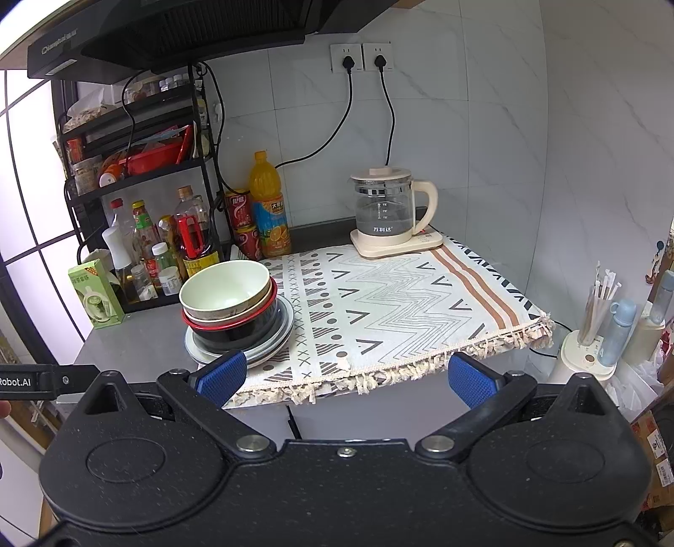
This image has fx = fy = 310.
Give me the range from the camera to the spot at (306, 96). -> It's 70 centimeters away.
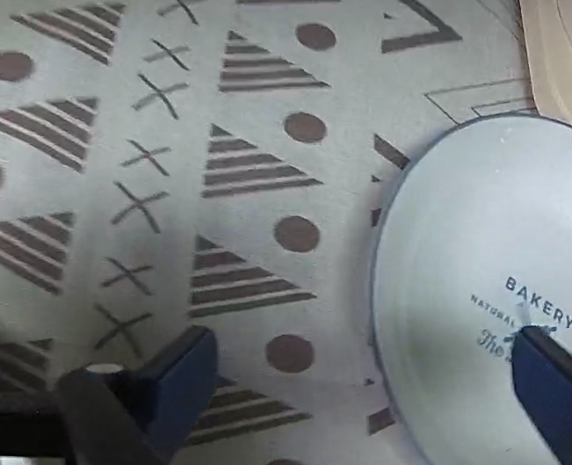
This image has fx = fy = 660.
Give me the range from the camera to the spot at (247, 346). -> It's 23 centimeters away.
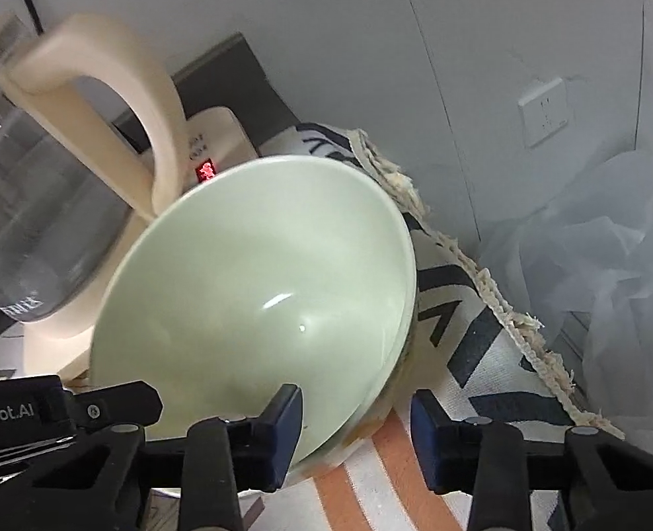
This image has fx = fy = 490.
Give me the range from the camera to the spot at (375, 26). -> It's 44 centimeters away.
